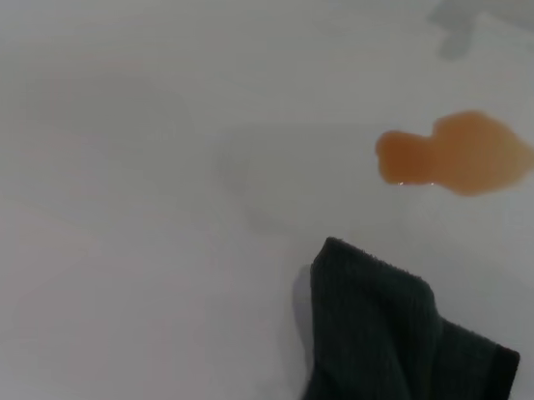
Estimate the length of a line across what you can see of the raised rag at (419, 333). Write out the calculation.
True size ~ 6.9 cm
Endpoints: (313, 324), (491, 340)
Apparent size = sqrt((491 - 313)**2 + (340 - 324)**2) = 179 px
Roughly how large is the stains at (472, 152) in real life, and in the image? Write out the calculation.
True size ~ 7.6 cm
Endpoints: (381, 175), (523, 140)
Apparent size = sqrt((523 - 381)**2 + (175 - 140)**2) = 146 px
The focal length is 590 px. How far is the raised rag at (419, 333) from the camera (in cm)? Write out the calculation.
Distance = focal length * true size / apparent size = 590 * 6.9 / 179 = 22.7 cm
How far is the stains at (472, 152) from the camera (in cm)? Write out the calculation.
Distance = focal length * true size / apparent size = 590 * 7.6 / 146 = 30.7 cm
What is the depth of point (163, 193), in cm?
28.1
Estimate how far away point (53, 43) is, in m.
0.346
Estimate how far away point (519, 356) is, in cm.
23.2
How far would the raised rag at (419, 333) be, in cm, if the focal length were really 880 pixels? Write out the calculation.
Distance = focal length * true size / apparent size = 880 * 6.9 / 179 = 33.9 cm
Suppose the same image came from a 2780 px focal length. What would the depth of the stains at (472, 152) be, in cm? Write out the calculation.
Distance = focal length * true size / apparent size = 2780 * 7.6 / 146 = 144.7 cm
